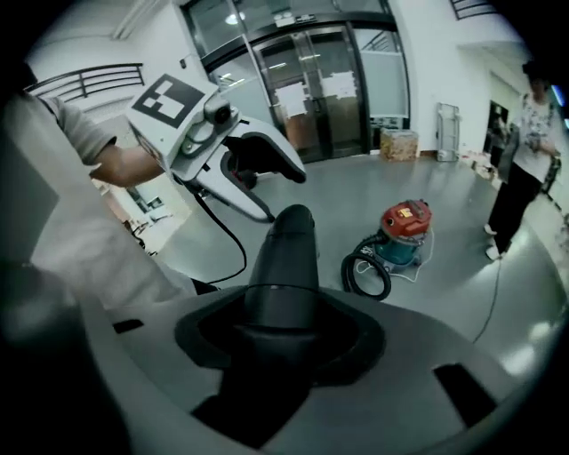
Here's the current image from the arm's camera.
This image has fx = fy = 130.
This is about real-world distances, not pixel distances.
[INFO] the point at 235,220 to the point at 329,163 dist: 2.06 m
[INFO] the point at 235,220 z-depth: 1.89 m
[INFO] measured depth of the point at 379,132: 2.05 m
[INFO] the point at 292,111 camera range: 2.08 m
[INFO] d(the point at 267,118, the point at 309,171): 1.36 m
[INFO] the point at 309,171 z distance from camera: 2.40 m
